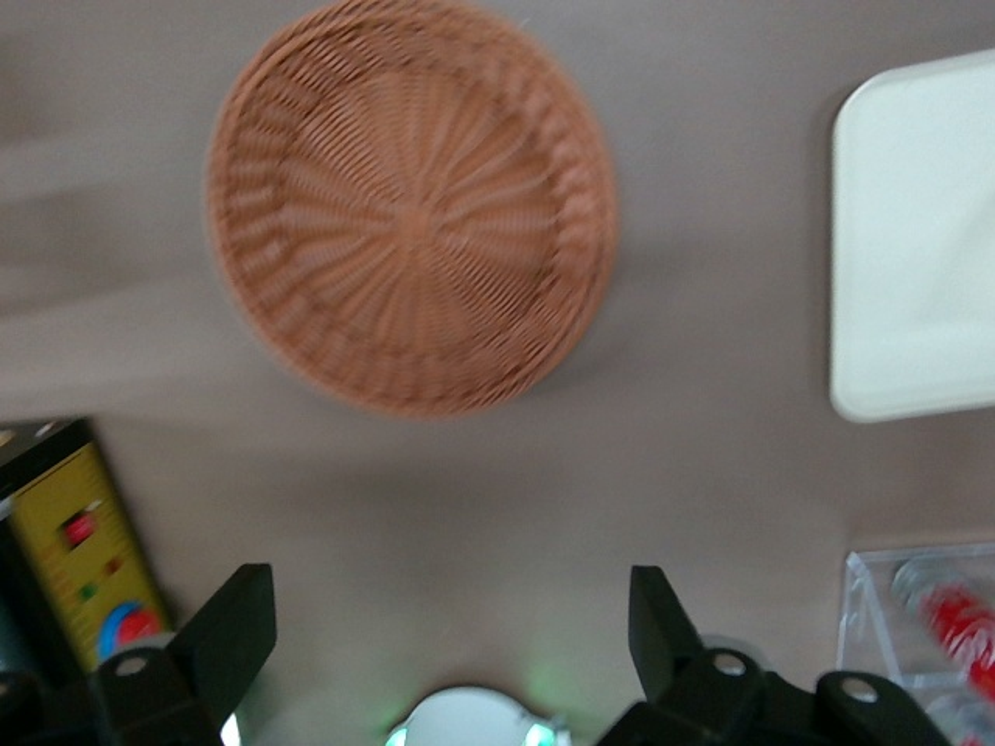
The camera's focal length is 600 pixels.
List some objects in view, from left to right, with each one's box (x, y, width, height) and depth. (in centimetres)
yellow and black box: [0, 420, 173, 265], 53.2 cm
round wicker basket: [207, 0, 409, 417], 46.3 cm
white tray: [830, 50, 165, 371], 46.8 cm
clear plastic container: [836, 544, 159, 202], 56.1 cm
red labeled bottle: [892, 560, 103, 142], 49.1 cm

